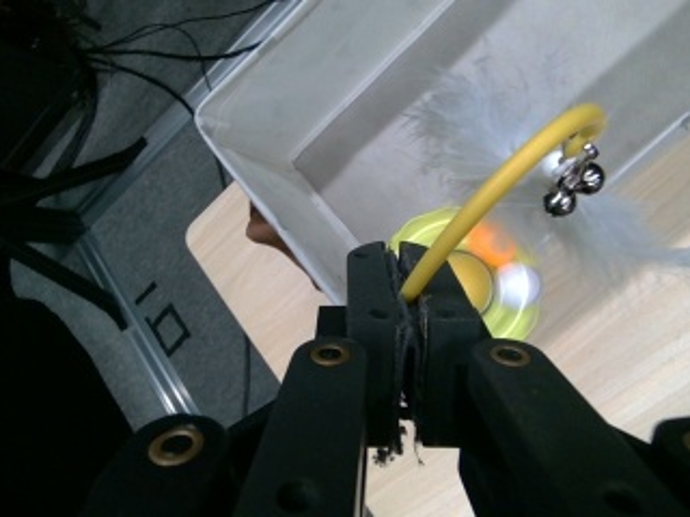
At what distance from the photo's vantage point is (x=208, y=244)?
24.66 inches

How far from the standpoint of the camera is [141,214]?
143.1cm

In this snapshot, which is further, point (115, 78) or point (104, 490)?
point (115, 78)

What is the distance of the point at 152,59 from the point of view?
1433mm

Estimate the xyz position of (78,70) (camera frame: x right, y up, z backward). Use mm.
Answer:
(-826, 586, -1454)

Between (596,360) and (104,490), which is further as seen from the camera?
(596,360)

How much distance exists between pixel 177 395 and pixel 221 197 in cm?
94.8

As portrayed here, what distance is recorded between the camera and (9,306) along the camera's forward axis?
4.193 ft

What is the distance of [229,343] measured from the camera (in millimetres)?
1318

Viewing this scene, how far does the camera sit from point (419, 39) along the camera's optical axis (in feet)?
1.747

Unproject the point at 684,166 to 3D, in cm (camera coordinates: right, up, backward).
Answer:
(33.2, 9.0, -45.0)

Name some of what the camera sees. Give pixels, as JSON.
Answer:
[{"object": "yellow wire", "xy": [497, 184]}]

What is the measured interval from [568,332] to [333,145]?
33.6 centimetres

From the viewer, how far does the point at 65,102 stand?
4.886 feet

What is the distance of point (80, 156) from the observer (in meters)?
1.519

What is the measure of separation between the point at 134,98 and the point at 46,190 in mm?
384

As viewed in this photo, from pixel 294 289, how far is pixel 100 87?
1307 millimetres

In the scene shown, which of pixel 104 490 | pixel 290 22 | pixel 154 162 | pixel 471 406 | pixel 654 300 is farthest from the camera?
pixel 154 162
